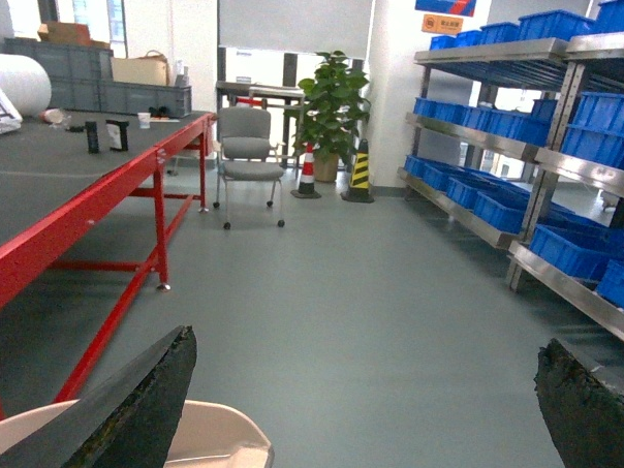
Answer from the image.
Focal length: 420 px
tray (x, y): (213,448)
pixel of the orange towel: No orange towel visible.
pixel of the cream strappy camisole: No cream strappy camisole visible.
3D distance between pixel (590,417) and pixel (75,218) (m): 1.32
